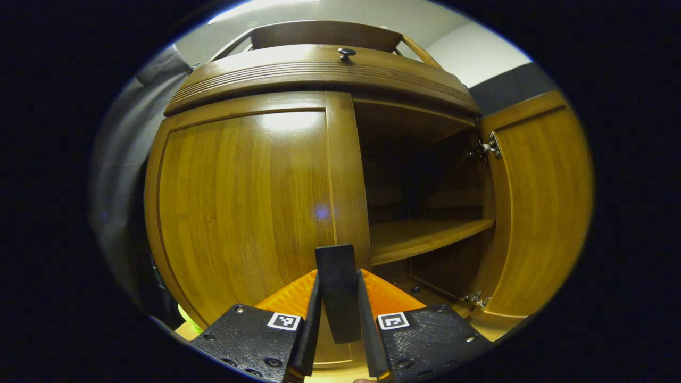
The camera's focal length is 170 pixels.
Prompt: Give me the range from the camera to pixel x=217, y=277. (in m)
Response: Roughly 0.114 m.

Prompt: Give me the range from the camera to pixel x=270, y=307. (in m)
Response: Roughly 0.071 m.

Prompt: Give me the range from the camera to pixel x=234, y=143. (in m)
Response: Roughly 0.131 m.

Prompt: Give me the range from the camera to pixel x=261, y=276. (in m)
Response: Roughly 0.124 m.

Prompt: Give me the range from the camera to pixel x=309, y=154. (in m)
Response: Roughly 0.144 m.

